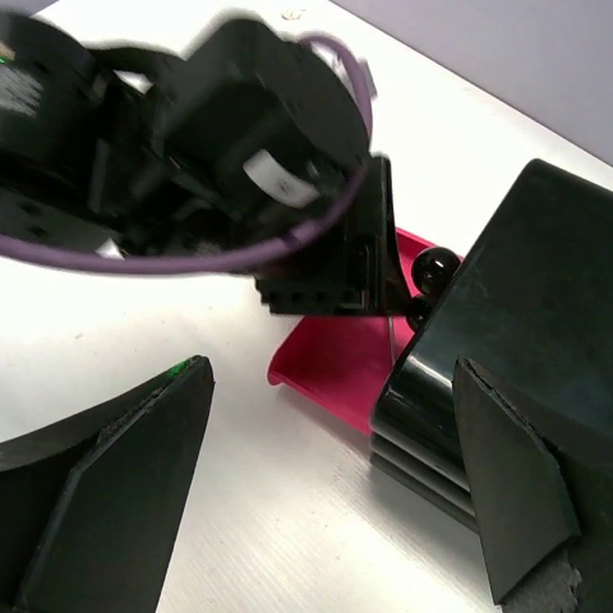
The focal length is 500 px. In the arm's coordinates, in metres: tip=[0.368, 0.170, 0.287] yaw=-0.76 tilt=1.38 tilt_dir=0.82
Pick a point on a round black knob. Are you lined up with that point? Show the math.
Round black knob: pixel (436, 264)
Going straight down, the gripper lands at: (351, 500)
Error right in the image ≈ 0.051 m
Error up in the image ≈ 0.105 m
Image right, in the arm's axes = (cos(yaw), sin(yaw)) = (cos(-0.76), sin(-0.76)) = (0.725, -0.689)
Image up, in the arm's axes = (-sin(yaw), cos(yaw)) = (0.689, 0.725)
Move = error right * image right + error up * image up = 0.051 * (0.725, -0.689) + 0.105 * (0.689, 0.725) = (0.109, 0.041) m
Goal = tip + move = (0.368, 0.170) + (0.109, 0.041) = (0.477, 0.211) m
Length of the move = sqrt(0.109^2 + 0.041^2) = 0.116 m
Lined up (within 0.02 m)? 0.116 >= 0.02, so no
